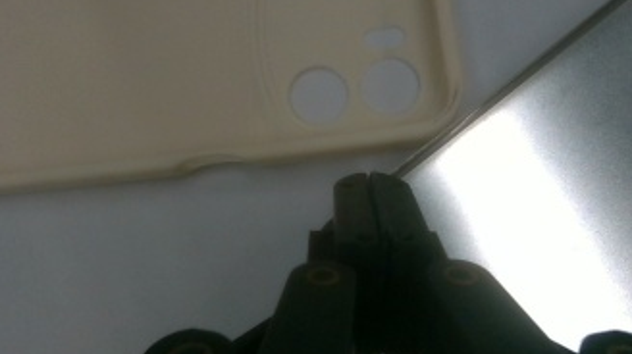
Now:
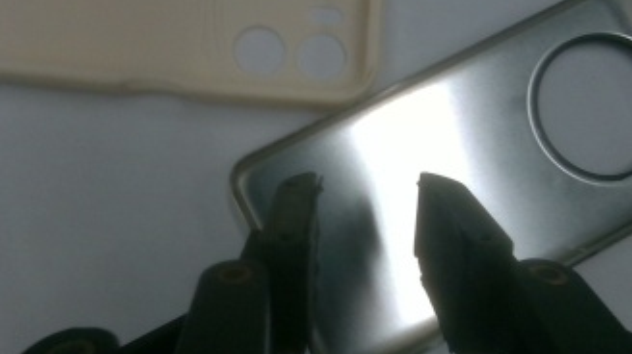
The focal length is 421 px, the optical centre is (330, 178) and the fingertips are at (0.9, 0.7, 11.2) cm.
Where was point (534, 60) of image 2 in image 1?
out of view
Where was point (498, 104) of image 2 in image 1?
[623, 92]
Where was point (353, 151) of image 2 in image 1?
[445, 193]
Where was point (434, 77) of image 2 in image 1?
[533, 78]
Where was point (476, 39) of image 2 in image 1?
[576, 19]
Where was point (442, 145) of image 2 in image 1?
[558, 162]
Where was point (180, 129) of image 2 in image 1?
[249, 202]
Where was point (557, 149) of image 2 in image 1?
out of view
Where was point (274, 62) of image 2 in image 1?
[338, 104]
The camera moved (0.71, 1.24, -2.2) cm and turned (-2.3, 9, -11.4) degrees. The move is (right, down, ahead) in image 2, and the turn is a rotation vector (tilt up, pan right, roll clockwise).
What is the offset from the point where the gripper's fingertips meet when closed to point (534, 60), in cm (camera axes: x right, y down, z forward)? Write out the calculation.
Match in image 1: out of view, so can't triangulate
Estimated depth ≈ 15.3 cm
Right of the camera = (x - centre x) · depth / focal length = (534 - 330) · 15.3 / 421 = 7.4 cm
Down from the camera = (y - centre y) · depth / focal length = (60 - 178) · 15.3 / 421 = -4.3 cm
Offset = (right, down, depth) - fingertips = (7.4, -4.3, 15.3) - (0.9, 0.7, 11.2) = (6.5, -5.0, 4.1) cm
Would closing now pinch that exact spot? no
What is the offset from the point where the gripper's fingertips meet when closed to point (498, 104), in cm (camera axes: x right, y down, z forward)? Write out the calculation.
Match in image 1: (623, 92)
Lens distortion: small
With the camera's turn undone = (623, 92) rotated by (2.3, -9, 11.4) degrees = (547, 132)
Disparity in x = 547 - 498 = 49 px
Pixels from centre = 547 - 330 = 217 px
Depth = (focal length · move right - pixels from centre · move ahead) / disparity = (421 · 0.71 - 217 · (-2.2)) / 49 = (298.91 - (-477.4)) / 49 = 776.31 / 49 = 15.8 cm
Right of the camera = (x - centre x) · depth / focal length = (498 - 330) · 15.8 / 421 = 6.3 cm
Down from the camera = (y - centre y) · depth / focal length = (104 - 178) · 15.8 / 421 = -2.8 cm
Offset = (right, down, depth) - fingertips = (6.3, -2.8, 15.8) - (0.9, 0.7, 11.2) = (5.4, -3.5, 4.6) cm
Would closing now pinch that exact spot? no
